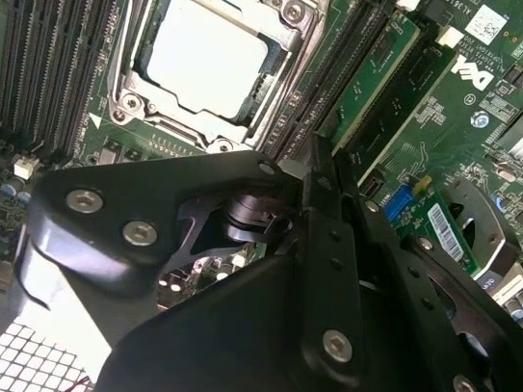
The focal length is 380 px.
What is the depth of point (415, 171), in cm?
19.2
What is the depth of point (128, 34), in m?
0.16
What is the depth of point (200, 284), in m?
0.23
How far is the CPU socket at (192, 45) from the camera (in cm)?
15.9
